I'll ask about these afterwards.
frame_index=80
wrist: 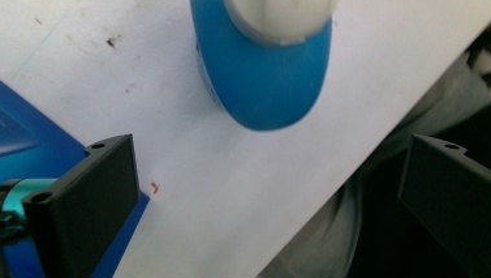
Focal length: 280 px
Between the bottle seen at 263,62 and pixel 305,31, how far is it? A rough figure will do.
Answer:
2 cm.
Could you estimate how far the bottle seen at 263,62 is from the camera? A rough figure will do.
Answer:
10 cm.
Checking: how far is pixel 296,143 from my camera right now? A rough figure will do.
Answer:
29 cm.
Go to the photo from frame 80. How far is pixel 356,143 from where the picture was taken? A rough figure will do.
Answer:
29 cm.
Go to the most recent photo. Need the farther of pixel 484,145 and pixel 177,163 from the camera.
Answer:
Pixel 484,145.
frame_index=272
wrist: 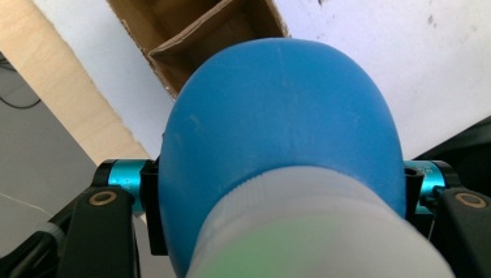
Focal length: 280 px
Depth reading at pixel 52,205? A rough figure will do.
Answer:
124 cm.
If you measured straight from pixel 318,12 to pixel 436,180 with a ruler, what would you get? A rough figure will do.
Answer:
31 cm.
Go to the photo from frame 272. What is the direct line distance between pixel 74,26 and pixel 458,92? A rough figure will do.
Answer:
52 cm.
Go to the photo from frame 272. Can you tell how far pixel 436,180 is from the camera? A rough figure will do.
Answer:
10 cm.
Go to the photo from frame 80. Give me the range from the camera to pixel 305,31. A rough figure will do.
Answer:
8 cm.
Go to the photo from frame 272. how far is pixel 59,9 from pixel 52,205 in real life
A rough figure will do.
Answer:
117 cm.
